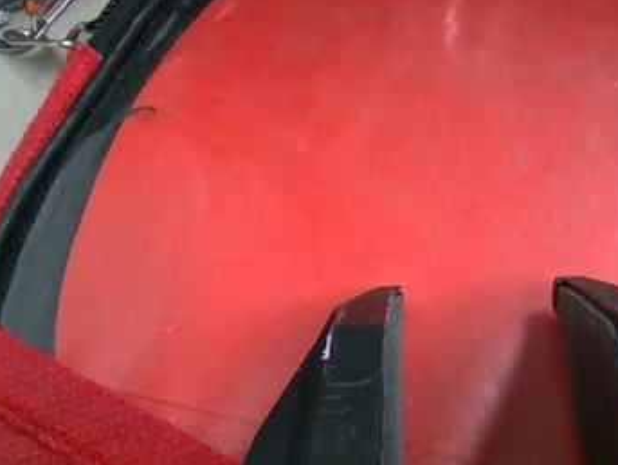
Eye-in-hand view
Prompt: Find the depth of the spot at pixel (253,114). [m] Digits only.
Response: 0.128

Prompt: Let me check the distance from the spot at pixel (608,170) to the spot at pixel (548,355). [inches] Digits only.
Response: 1.4

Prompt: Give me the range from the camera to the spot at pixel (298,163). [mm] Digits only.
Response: 124

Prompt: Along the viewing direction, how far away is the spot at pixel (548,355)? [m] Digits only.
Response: 0.103

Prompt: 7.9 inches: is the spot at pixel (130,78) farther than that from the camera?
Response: no

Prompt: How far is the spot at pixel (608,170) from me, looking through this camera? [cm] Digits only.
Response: 11.8

